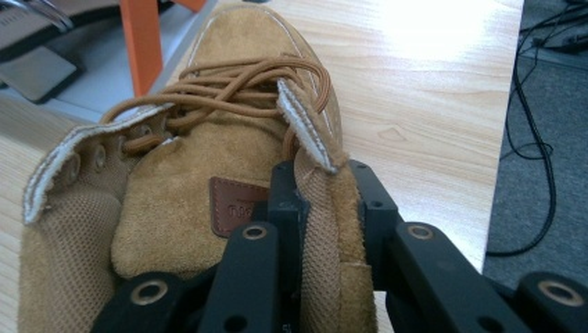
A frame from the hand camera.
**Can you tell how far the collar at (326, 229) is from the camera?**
around 78mm

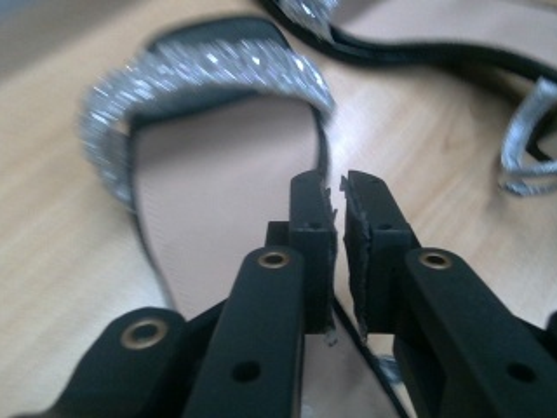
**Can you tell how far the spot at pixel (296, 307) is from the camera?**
around 61mm

